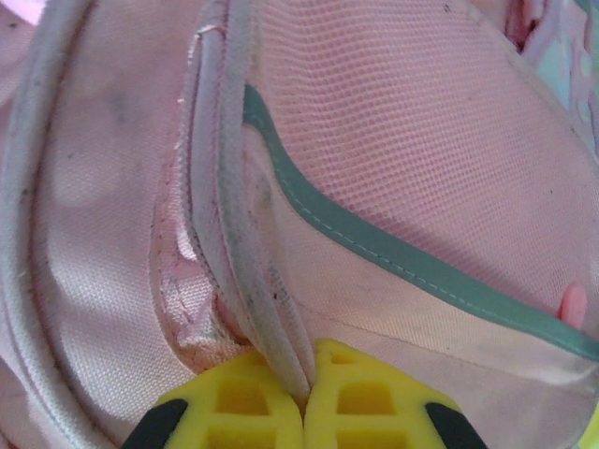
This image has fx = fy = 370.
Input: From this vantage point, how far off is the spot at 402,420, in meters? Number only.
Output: 0.058
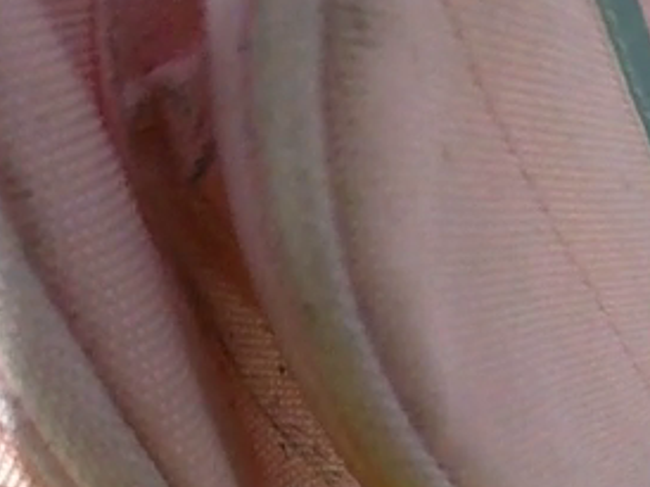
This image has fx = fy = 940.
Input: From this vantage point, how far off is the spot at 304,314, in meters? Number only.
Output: 0.072
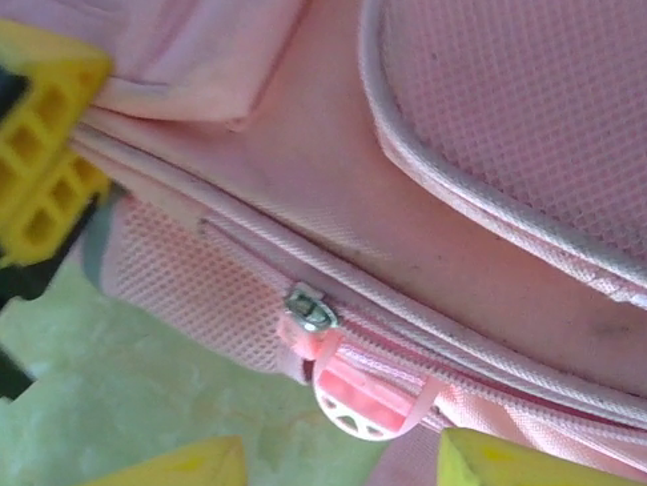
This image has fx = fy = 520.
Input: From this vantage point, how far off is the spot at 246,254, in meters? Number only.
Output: 0.139
